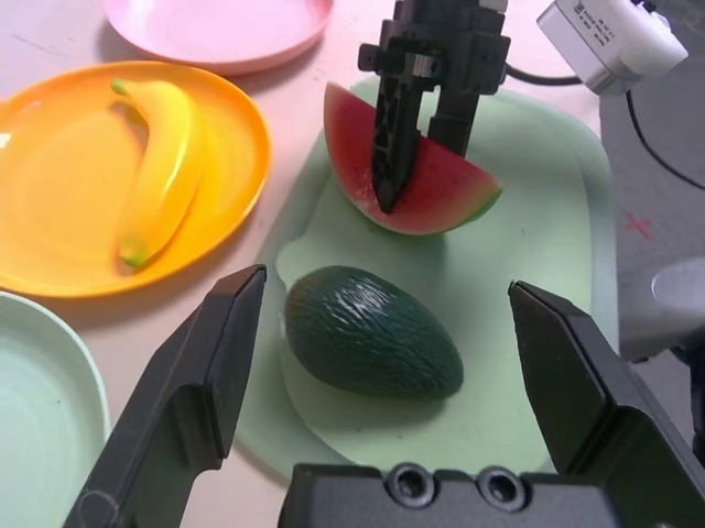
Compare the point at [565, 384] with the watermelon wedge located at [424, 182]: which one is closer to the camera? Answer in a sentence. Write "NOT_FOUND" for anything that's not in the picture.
From the camera's viewpoint, the closer of the point at [565, 384] and the watermelon wedge located at [424, 182] is the point at [565, 384].
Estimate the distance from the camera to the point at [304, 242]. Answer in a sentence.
The distance between the lens and the point at [304, 242] is 28.5 cm.
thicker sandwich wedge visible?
no
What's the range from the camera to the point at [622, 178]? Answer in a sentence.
The distance between the lens and the point at [622, 178] is 137.3 cm.
